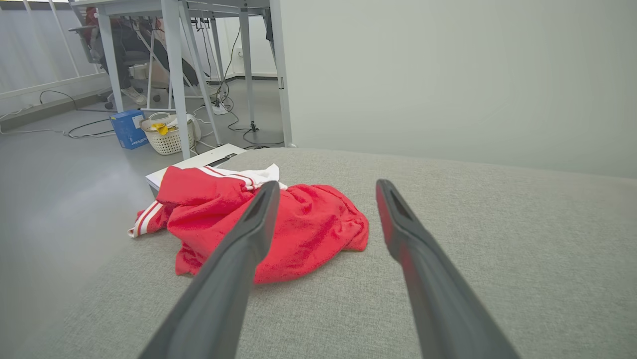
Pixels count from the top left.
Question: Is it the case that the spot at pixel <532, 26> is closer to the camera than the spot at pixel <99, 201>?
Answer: yes

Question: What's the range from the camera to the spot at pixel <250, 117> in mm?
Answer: 1550 mm

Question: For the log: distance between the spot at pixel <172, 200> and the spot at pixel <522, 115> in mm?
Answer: 700 mm

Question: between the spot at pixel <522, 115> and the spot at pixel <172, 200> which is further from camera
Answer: the spot at pixel <522, 115>

